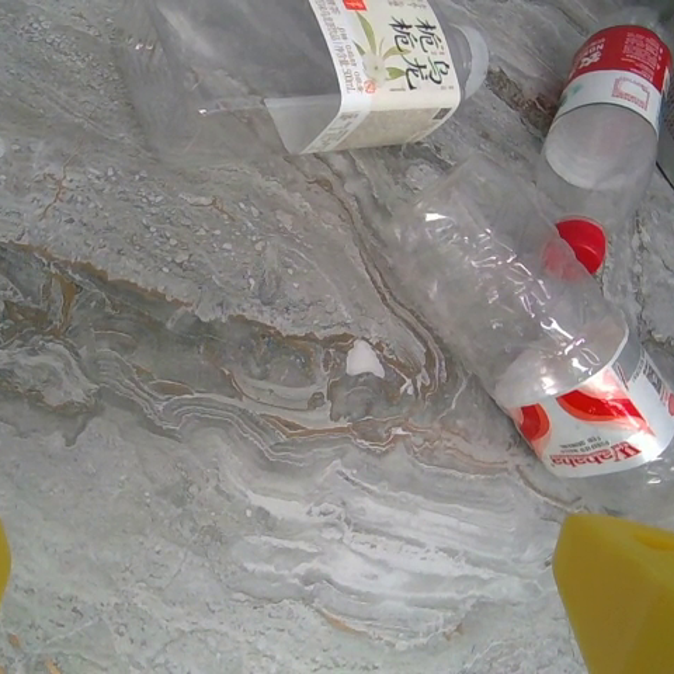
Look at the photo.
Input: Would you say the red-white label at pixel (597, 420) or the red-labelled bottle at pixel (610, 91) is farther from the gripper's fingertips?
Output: The red-labelled bottle.
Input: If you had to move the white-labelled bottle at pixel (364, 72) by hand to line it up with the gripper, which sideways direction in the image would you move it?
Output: Left.
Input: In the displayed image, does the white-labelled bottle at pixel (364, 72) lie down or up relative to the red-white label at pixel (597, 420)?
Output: Up.
